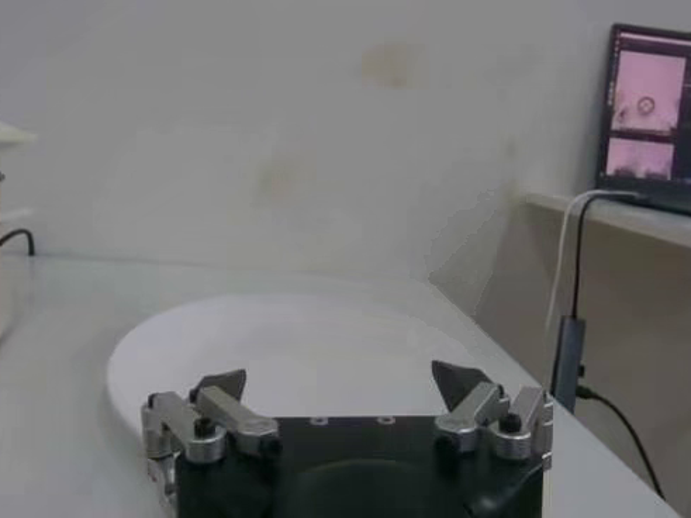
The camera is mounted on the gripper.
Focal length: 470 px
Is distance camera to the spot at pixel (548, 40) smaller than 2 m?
yep

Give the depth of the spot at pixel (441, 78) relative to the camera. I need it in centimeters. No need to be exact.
about 71 cm

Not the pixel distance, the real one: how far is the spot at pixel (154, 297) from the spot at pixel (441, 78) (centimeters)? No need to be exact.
about 52 cm

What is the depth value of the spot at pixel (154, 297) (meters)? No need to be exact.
about 0.55 m

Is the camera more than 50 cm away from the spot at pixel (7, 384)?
nope

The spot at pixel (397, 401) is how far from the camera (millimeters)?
about 380 mm

